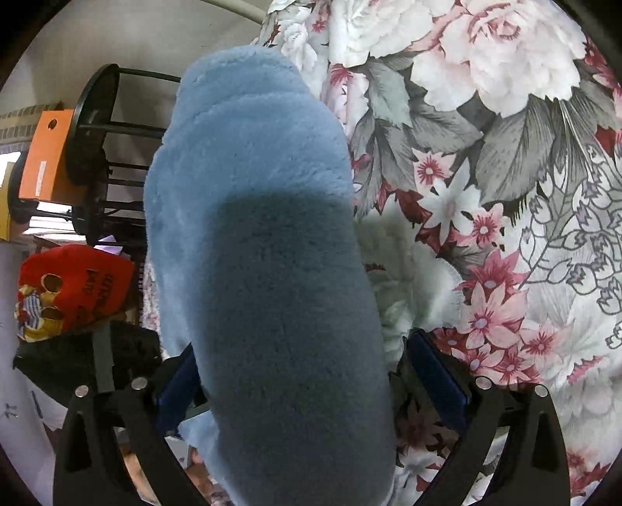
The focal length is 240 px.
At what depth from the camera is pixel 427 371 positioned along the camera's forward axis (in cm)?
7.9

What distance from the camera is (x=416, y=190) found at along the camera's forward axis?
3.30 inches

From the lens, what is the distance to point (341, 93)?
0.102 metres

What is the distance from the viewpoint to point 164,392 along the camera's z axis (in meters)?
0.061

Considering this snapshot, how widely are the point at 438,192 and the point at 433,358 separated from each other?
6.1 cm

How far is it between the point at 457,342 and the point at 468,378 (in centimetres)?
1.5

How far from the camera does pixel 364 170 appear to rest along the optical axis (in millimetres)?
103

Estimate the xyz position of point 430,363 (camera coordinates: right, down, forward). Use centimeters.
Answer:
(4.5, 3.7, 7.7)

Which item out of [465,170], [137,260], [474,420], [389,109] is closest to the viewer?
[474,420]

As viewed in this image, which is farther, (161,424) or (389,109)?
(389,109)

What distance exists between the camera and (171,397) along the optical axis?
2.51 inches

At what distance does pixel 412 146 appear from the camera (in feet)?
0.269

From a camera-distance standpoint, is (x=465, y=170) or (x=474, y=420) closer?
(x=474, y=420)

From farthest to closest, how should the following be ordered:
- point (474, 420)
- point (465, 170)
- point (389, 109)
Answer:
point (389, 109)
point (465, 170)
point (474, 420)

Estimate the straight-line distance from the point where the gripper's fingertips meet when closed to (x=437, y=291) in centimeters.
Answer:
7.2

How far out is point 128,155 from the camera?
72.9 centimetres

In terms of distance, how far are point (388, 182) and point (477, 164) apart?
4.0 centimetres

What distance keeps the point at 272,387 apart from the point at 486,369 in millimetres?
73

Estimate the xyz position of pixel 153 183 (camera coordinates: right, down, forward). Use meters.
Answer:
(-0.094, -0.048, 0.113)

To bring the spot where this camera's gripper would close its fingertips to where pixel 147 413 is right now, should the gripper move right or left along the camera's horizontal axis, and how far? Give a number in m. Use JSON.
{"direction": "left", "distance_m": 0.051}

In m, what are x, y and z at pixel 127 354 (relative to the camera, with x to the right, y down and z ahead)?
(-0.167, 0.081, 0.157)

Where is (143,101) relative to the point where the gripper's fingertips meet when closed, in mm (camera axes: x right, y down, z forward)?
(-598, -613, 402)

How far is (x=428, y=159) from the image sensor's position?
7.8cm

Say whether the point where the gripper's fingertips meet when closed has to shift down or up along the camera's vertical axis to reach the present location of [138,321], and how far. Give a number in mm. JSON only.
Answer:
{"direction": "down", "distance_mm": 198}

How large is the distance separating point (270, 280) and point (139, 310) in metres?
1.001

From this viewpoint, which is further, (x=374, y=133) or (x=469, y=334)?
(x=374, y=133)

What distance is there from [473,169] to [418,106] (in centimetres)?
3.7
